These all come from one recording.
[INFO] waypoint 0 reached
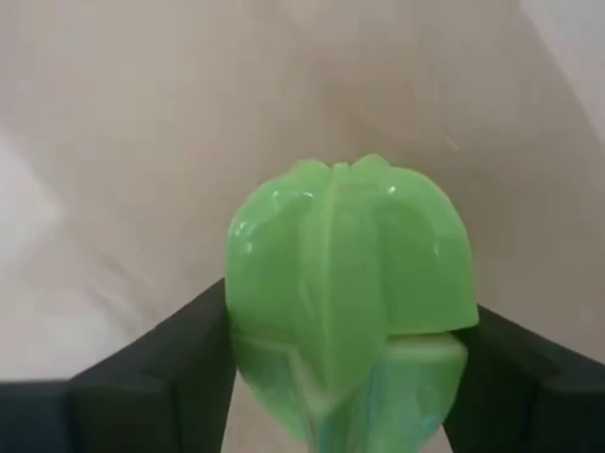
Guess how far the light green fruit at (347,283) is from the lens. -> roughly 72 millimetres
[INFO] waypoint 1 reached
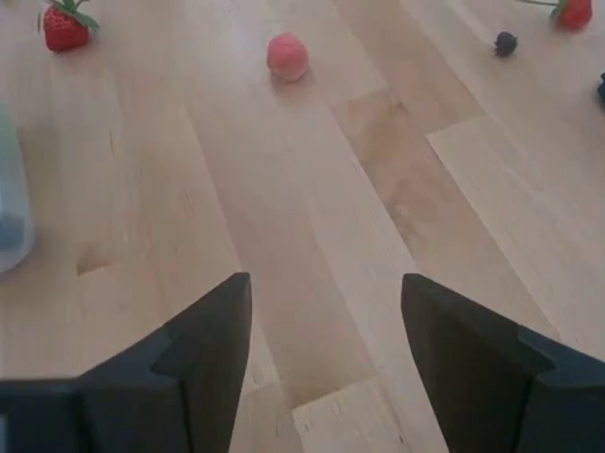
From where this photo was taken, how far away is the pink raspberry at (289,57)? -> roughly 284 millimetres
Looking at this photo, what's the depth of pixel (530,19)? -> roughly 314 millimetres
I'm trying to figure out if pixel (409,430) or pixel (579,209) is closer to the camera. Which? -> pixel (409,430)
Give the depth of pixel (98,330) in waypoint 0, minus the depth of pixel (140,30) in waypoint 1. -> -192 millimetres
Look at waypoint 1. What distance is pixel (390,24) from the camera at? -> roughly 322 millimetres
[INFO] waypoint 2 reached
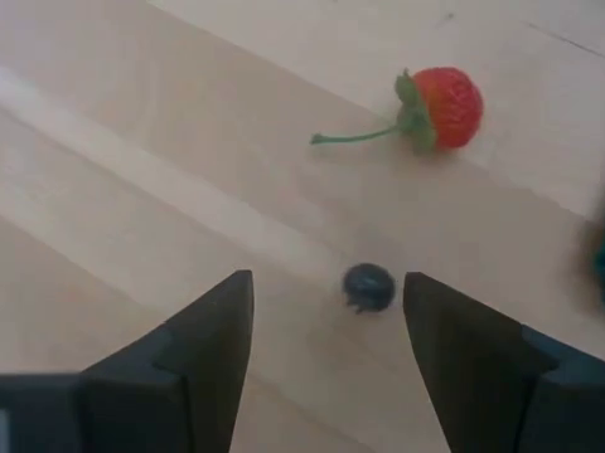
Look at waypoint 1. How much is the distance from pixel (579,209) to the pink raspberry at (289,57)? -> roughly 207 millimetres
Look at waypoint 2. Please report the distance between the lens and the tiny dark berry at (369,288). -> roughly 122 millimetres
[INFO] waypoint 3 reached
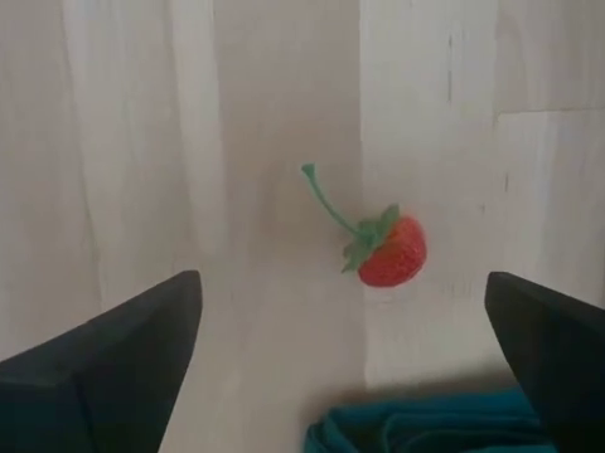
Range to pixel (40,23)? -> roughly 128 millimetres
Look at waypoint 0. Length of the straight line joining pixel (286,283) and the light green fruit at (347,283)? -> roughly 12 millimetres
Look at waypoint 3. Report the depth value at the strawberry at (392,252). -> roughly 136 millimetres
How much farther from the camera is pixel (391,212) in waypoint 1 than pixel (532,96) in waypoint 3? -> 99 millimetres
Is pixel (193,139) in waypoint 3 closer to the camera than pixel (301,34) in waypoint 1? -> yep
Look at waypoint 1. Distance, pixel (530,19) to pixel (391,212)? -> roughly 204 millimetres
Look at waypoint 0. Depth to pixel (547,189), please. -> roughly 113 millimetres
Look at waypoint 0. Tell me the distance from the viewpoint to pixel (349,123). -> roughly 114 millimetres
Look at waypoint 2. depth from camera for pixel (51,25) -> roughly 155 millimetres
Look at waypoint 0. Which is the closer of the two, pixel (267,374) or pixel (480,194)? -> pixel (267,374)
